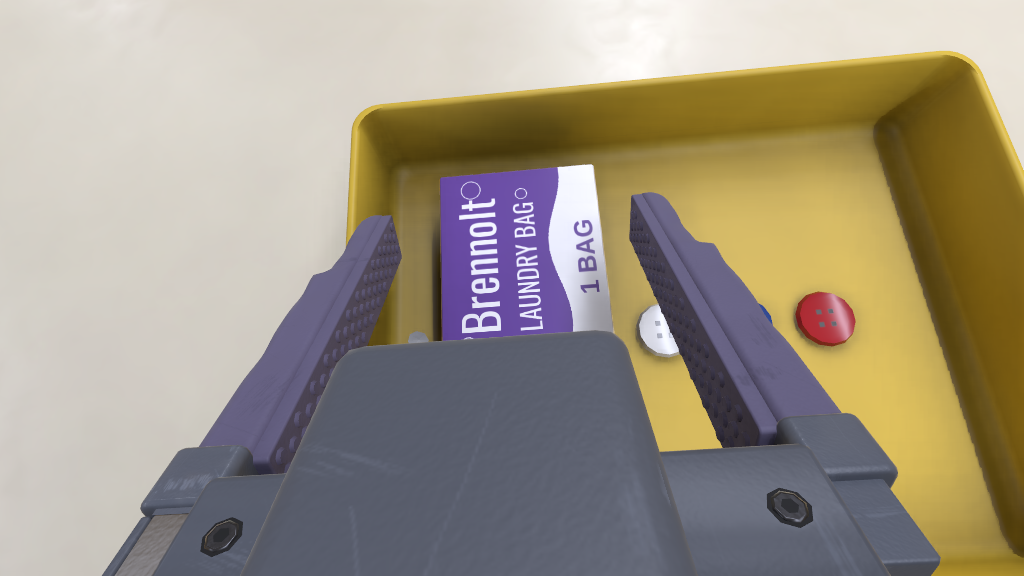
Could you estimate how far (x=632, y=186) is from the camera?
239 mm

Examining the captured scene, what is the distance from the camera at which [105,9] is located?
306 millimetres

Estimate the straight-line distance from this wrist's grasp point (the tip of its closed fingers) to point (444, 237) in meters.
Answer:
0.046

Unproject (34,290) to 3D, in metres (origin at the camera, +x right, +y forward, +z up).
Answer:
(-0.248, 0.250, -0.001)

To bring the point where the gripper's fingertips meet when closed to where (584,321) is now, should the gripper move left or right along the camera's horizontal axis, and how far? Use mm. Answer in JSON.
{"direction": "right", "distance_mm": 28}

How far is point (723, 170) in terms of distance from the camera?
0.782ft

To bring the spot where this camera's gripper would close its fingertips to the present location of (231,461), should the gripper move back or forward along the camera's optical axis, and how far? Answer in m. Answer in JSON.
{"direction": "back", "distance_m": 0.090}

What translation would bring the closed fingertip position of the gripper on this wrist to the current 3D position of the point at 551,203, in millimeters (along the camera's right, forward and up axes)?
(17, 37, 15)

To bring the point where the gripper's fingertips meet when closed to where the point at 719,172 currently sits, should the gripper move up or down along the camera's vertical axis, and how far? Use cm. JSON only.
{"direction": "up", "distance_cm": 3.6}

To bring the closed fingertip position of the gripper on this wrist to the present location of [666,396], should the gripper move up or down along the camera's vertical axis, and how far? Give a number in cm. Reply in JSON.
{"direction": "down", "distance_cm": 6.8}

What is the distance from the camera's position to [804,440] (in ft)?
0.237

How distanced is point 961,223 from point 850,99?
2.78 inches

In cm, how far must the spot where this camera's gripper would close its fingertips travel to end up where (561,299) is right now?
4.0

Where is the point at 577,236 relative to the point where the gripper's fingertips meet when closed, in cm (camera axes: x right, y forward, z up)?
(2.7, 3.2, 0.0)

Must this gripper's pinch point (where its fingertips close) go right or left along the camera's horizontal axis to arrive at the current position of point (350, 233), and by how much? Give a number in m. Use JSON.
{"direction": "left", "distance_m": 0.064}

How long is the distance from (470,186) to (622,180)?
0.264ft

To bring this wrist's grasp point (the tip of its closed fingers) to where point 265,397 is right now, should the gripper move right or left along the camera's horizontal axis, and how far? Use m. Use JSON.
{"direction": "left", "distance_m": 0.048}

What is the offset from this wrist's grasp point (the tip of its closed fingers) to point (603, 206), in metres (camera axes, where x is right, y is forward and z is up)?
(0.045, 0.070, 0.019)

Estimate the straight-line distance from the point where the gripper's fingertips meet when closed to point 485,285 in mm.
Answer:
36
